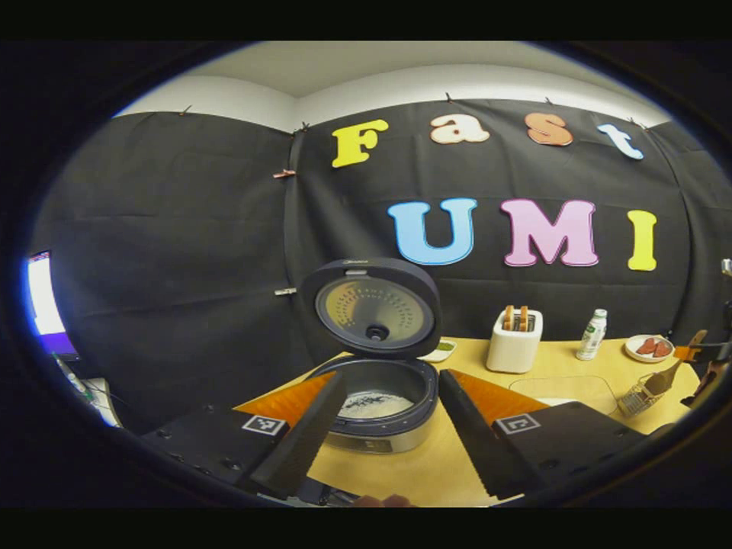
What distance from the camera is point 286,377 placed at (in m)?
1.163

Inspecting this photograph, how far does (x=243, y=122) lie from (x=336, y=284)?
114.4 cm

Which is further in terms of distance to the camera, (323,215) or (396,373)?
(323,215)

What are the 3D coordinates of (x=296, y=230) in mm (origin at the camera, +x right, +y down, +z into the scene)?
(-338, -241, 1131)

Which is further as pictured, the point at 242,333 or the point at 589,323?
the point at 242,333

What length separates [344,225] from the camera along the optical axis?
1.012m

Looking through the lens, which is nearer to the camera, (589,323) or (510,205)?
(589,323)

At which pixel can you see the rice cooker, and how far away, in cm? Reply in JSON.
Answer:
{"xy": [380, 404], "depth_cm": 43.0}

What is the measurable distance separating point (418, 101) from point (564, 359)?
4.421 feet

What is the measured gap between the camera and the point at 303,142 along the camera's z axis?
3.505 ft

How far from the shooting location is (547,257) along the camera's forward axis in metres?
0.697

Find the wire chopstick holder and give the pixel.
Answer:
(637, 398)

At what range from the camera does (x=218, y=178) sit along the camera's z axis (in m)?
0.840

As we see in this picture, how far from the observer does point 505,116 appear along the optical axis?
2.171 feet

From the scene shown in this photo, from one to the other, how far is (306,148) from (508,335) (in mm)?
1255

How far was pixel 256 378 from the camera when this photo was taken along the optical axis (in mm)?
1017

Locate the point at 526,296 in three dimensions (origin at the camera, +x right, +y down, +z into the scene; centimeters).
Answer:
(59.4, 9.1, 75.8)

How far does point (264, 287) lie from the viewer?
3.557ft

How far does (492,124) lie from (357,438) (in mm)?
1162
